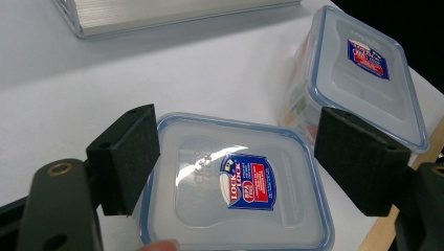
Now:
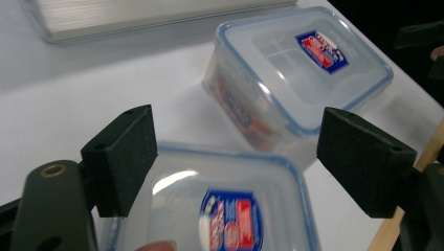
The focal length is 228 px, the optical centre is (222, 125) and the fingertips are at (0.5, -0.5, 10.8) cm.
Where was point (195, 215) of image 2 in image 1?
[216, 172]
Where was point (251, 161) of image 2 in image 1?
[263, 132]
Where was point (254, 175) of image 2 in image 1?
[266, 143]
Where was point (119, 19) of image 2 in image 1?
[140, 17]
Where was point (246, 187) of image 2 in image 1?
[259, 154]
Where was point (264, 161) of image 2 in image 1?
[275, 133]
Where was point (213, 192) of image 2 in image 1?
[230, 156]
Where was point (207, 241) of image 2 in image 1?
[228, 192]
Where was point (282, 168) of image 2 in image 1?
[291, 140]
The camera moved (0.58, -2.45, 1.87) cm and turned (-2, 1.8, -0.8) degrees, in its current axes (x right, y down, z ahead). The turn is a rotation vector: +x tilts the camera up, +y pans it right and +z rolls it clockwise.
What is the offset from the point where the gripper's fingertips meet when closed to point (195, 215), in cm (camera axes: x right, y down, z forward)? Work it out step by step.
Match in image 1: (216, 172)
Lens distortion: small
Corrected for the turn = (216, 172) rotated by (2, -1.8, 0.8) degrees = (208, 164)
Parallax in y = 164 - 215 = -51 px
Pixels from centre = 164 - 125 = 39 px
Depth = (focal length * move down - pixels from centre * move ahead) / parallax = (228 * (-2.45) - 39 * 1.87) / (-51) = (-558.6 - 72.93) / (-51) = -631.53 / (-51) = 12.4 cm
Right of the camera = (x - centre x) * depth / focal length = (195 - 222) * 12.4 / 228 = -1.5 cm
Down from the camera = (y - centre y) * depth / focal length = (215 - 125) * 12.4 / 228 = 4.9 cm
From the fingertips = (right, down, depth) - fingertips = (-1.5, 4.9, 12.4) - (0.5, -0.5, 10.8) = (-2.0, 5.4, 1.6) cm
Between the fingers? no
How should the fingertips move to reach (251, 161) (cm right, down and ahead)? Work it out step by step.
Match in image 1: (263, 132)
Lens distortion: small
Corrected for the turn = (263, 132) rotated by (2, -1.8, 0.8) degrees = (256, 125)
Parallax in y = 125 - 161 = -36 px
Pixels from centre = 125 - 125 = 0 px
Depth = (focal length * move down - pixels from centre * move ahead) / parallax = (228 * (-2.45) - 0 * 1.87) / (-36) = (-558.6 - 0) / (-36) = -558.6 / (-36) = 15.5 cm
Right of the camera = (x - centre x) * depth / focal length = (251 - 222) * 15.5 / 228 = 2.0 cm
Down from the camera = (y - centre y) * depth / focal length = (161 - 125) * 15.5 / 228 = 2.4 cm
From the fingertips = (right, down, depth) - fingertips = (2.0, 2.4, 15.5) - (0.5, -0.5, 10.8) = (1.5, 2.9, 4.7) cm
Between the fingers? no
